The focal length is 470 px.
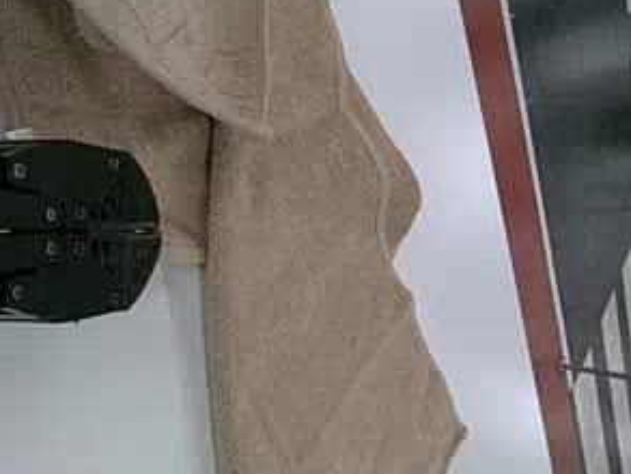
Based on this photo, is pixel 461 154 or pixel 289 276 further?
pixel 461 154

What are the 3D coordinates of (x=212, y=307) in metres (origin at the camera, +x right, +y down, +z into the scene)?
(-0.061, 0.041, 0.276)

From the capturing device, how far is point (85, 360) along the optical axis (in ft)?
0.756

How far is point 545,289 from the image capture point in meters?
3.073

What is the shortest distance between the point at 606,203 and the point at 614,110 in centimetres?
109.8

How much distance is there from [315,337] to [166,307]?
115 mm

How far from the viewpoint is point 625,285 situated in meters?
4.771

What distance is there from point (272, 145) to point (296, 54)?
2.74 inches

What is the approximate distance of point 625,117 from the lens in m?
4.995

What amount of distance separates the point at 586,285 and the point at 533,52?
6.335 ft

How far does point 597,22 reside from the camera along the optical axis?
4249 millimetres

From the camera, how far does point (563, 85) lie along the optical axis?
3475 millimetres

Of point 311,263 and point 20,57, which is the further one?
point 311,263

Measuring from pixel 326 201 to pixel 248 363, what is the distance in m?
0.124

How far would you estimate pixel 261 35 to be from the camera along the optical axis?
0.276 meters

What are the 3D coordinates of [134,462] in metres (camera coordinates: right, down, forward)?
(-0.096, 0.120, 0.248)

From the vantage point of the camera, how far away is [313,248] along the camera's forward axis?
33.0cm

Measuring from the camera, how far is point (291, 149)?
0.312 m

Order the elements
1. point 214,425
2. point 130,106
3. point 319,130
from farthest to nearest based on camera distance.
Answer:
point 319,130
point 214,425
point 130,106

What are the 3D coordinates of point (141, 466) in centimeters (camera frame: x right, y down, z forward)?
(-9.4, 12.3, 25.0)

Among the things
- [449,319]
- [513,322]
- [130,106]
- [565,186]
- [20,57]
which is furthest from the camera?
[565,186]

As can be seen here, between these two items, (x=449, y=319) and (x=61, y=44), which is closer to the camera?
(x=61, y=44)

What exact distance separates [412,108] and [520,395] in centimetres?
41.8
